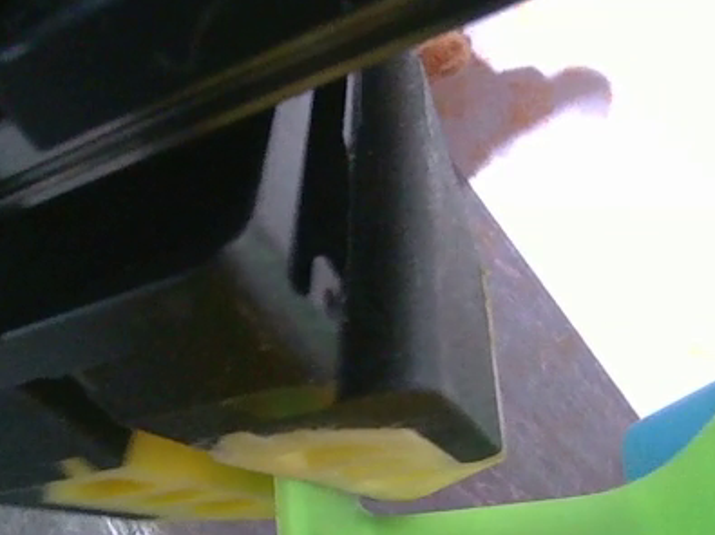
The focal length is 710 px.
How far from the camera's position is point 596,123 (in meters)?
0.70

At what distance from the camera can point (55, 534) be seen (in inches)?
11.57

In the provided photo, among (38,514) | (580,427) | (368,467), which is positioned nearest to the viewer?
(368,467)

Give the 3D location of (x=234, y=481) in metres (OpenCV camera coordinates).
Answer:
(-0.015, 0.026, 0.084)

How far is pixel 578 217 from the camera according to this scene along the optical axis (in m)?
0.72

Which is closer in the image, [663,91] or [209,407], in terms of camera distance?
[209,407]

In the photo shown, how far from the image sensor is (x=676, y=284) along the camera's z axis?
26.58 inches

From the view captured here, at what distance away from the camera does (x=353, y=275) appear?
0.07m

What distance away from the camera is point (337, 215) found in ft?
0.24

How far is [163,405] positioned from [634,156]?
2.263ft

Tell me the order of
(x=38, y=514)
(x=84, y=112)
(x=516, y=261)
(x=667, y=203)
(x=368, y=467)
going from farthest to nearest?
1. (x=516, y=261)
2. (x=667, y=203)
3. (x=38, y=514)
4. (x=368, y=467)
5. (x=84, y=112)

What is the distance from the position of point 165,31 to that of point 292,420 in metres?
0.04

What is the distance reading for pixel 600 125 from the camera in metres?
0.70

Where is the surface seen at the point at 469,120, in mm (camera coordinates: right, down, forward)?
(118, -156, 771)

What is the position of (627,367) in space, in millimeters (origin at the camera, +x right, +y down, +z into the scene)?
(267, 101, 711)

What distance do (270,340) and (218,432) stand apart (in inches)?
0.59

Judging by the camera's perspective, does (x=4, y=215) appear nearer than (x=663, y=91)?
Yes

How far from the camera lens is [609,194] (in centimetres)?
70.0

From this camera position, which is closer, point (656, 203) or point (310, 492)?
point (310, 492)

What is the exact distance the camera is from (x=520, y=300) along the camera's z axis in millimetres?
693

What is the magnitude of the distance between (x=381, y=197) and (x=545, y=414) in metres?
0.56

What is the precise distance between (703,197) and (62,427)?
0.68 meters

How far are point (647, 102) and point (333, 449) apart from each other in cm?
67.4
